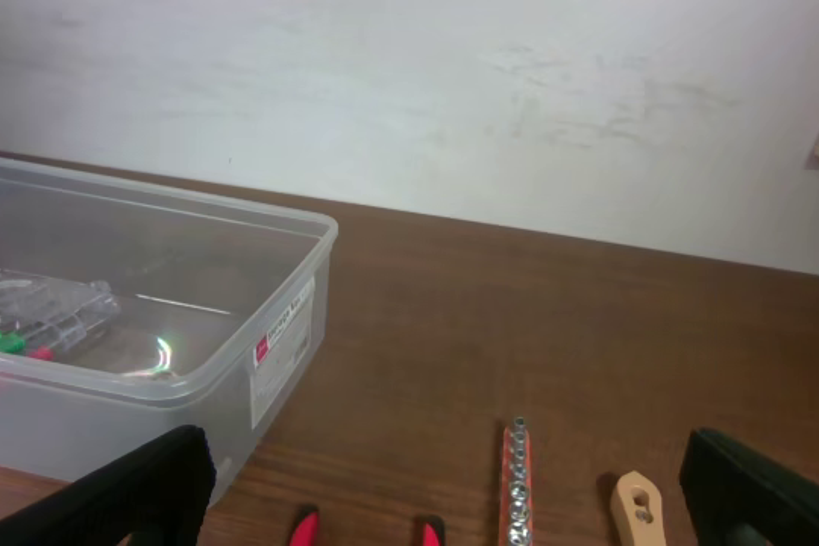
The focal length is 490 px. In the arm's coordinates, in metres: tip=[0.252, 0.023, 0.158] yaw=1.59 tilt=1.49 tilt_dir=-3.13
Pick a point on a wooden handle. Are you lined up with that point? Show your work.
Wooden handle: at (637, 501)
Where the gripper would land, going straight down: below the picture
Gap right in the picture ~ 0.129 m
Gap up in the picture ~ 0.118 m
Picture right, in the arm's axes = (cos(yaw), sin(yaw)) = (cos(1.59), sin(1.59)) = (-0.019, 1.000)
Picture up, in the arm's axes = (-sin(yaw), cos(yaw)) = (-1.000, -0.019)
Move = gap right * picture right + gap up * picture up = 0.129 * (-0.019, 1.000) + 0.118 * (-1.000, -0.019) = (-0.120, 0.127) m
Target = tip + move = (0.252, 0.023) + (-0.120, 0.127) = (0.132, 0.150) m
Length of the move = sqrt((-0.120)**2 + 0.127**2) = 0.175 m
Lined up (within 0.02 m)? 0.175 >= 0.02, so no
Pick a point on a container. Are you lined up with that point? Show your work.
Container: at (149, 287)
Where the gripper would land, going straight down: below the picture
Gap right in the picture ~ -0.231 m
Gap up in the picture ~ 0.279 m
Picture right, in the arm's axes = (cos(yaw), sin(yaw)) = (cos(1.59), sin(1.59)) = (-0.019, 1.000)
Picture up, in the arm's axes = (-sin(yaw), cos(yaw)) = (-1.000, -0.019)
Move = gap right * picture right + gap up * picture up = -0.231 * (-0.019, 1.000) + 0.279 * (-1.000, -0.019) = (-0.275, -0.236) m
Target = tip + move = (0.252, 0.023) + (-0.275, -0.236) = (-0.023, -0.213) m
Length of the move = sqrt((-0.275)**2 + (-0.236)**2) = 0.362 m
Lined up (within 0.02 m)? 0.362 >= 0.02, so no
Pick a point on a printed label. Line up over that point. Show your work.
Printed label: at (279, 348)
Where the gripper would land, going straight down: below the picture
Gap right in the picture ~ -0.084 m
Gap up in the picture ~ 0.156 m
Picture right, in the arm's axes = (cos(yaw), sin(yaw)) = (cos(1.59), sin(1.59)) = (-0.019, 1.000)
Picture up, in the arm's axes = (-sin(yaw), cos(yaw)) = (-1.000, -0.019)
Move = gap right * picture right + gap up * picture up = -0.084 * (-0.019, 1.000) + 0.156 * (-1.000, -0.019) = (-0.154, -0.087) m
Target = tip + move = (0.252, 0.023) + (-0.154, -0.087) = (0.098, -0.064) m
Length of the move = sqrt((-0.154)**2 + (-0.087)**2) = 0.177 m
Lined up before moving (within 0.02 m)? 0.177 >= 0.02, so no
